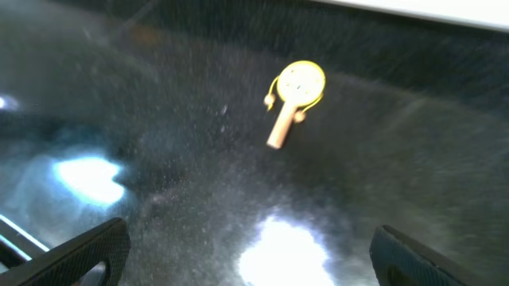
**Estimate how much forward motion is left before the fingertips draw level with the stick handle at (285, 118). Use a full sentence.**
The stick handle at (285, 118) lies ahead of the gripper tips, along the gripper axis, by 7.6 inches.

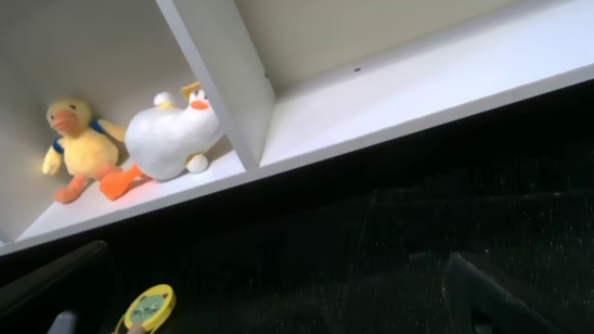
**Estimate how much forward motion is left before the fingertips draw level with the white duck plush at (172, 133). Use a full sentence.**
The white duck plush at (172, 133) lies ahead of the gripper tips, along the gripper axis, by 9.4 inches.

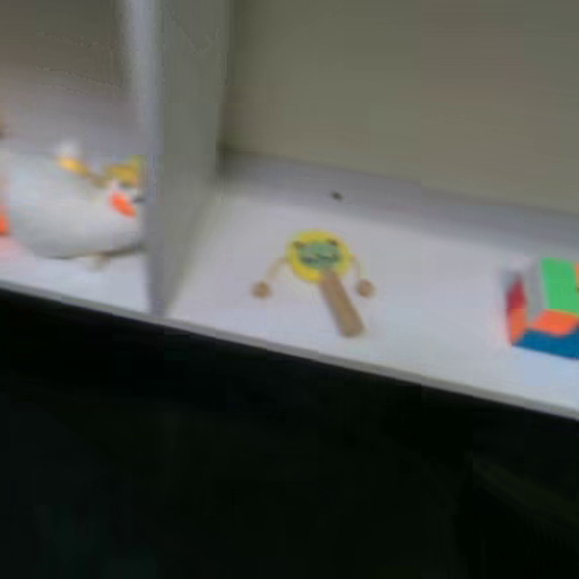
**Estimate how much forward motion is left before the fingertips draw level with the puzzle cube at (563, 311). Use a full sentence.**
The puzzle cube at (563, 311) lies ahead of the gripper tips, along the gripper axis, by 9.2 inches.

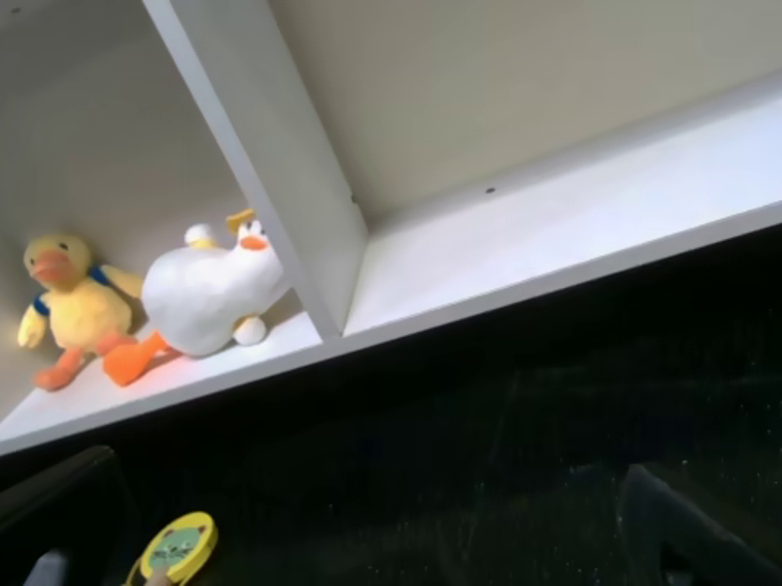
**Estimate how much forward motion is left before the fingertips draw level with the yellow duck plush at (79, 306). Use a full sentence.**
The yellow duck plush at (79, 306) lies ahead of the gripper tips, along the gripper axis, by 12.6 inches.

